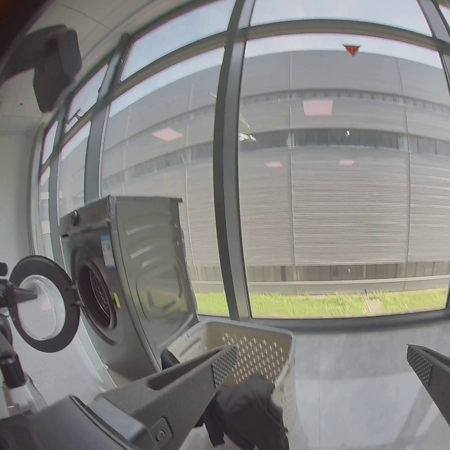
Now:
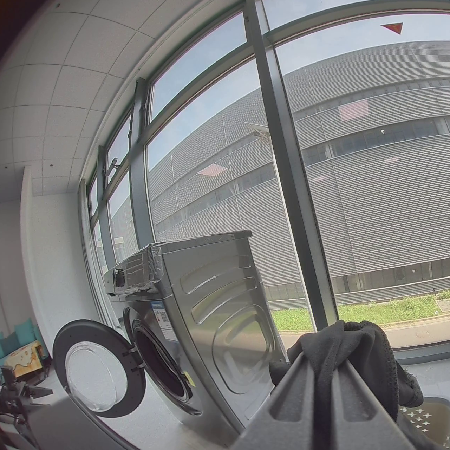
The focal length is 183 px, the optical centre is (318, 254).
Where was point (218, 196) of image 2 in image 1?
[164, 165]
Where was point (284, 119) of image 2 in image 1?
[230, 106]
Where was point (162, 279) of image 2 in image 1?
[112, 219]
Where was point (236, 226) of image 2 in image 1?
[174, 193]
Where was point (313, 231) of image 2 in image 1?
[234, 207]
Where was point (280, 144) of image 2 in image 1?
[221, 133]
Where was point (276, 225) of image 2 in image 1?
[207, 198]
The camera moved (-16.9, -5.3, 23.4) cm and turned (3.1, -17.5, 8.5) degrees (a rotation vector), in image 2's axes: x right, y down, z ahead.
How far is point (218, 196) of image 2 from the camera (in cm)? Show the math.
Same point in image 1: (164, 165)
Lens distortion: too large to triangulate
Depth ≈ 103.8 cm
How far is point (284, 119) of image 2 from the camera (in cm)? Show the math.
Same point in image 1: (230, 106)
Lens distortion: too large to triangulate
Depth ≈ 71.9 cm
